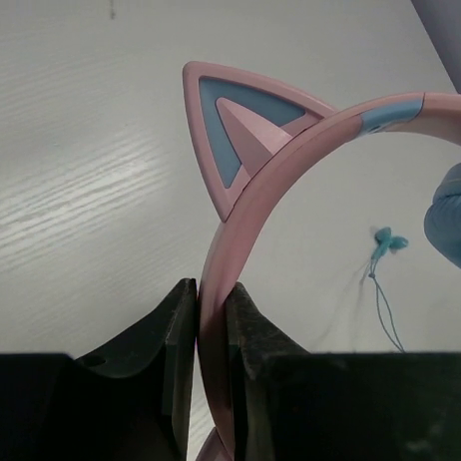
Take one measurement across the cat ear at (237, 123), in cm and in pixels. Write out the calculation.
True size ≈ 4.0 cm
Opposite edges: (183, 69), (270, 156)
Size in the image = √((270 - 183)² + (156 - 69)²) = 123 px
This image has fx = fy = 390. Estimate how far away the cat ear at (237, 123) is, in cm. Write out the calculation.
Distance = focal length · true size / size in the image = 390 · 4.0 / 123 = 12.7 cm
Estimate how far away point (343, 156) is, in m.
0.405
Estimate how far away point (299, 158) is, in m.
0.127
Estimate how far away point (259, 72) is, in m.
0.369
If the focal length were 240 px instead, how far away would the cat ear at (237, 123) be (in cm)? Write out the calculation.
Distance = focal length · true size / size in the image = 240 · 4.0 / 123 = 7.8 cm
